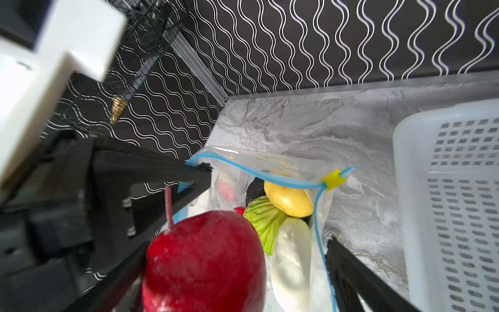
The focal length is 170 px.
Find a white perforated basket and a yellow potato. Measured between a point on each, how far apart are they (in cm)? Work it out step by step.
White perforated basket: at (446, 142), depth ≈ 23.8 cm
Yellow potato: at (291, 200), depth ≈ 26.7 cm
Difference across the image ≈ 21.9 cm
Depth difference = 26.7 - 23.8 = 2.9 cm
Total distance = sqrt(difference across the image^2 + depth difference^2) = sqrt(21.9^2 + 2.9^2) = 22.1 cm
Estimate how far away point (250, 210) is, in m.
0.312
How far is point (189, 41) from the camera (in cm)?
58.2
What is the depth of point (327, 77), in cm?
47.5
